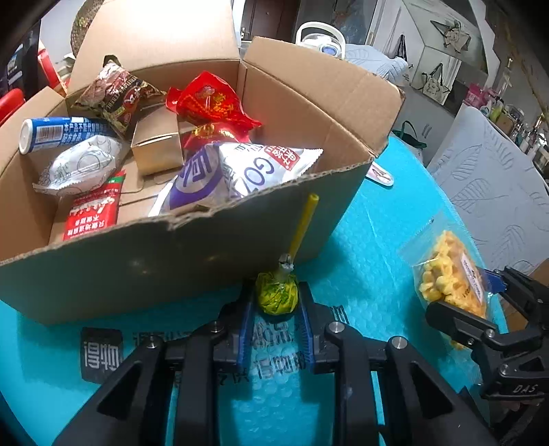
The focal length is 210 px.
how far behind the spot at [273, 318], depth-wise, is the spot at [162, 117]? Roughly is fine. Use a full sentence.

The camera's distance to the spot at [162, 117] is greater than its distance to the spot at [273, 318] by 0.05 m.

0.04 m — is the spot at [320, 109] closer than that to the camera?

No

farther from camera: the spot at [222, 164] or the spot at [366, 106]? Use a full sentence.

Between the spot at [222, 164] and the spot at [366, 106], the object deeper in the scene is the spot at [222, 164].

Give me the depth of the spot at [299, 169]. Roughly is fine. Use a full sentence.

Relative to the camera, the spot at [299, 169] sits at a depth of 0.12 m.

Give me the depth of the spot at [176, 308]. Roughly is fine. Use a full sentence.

From the lens, the spot at [176, 308] is about 0.11 m away.

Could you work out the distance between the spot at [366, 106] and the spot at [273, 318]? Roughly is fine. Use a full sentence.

The vector from the spot at [366, 106] to the spot at [273, 318] has a length of 0.13 m.

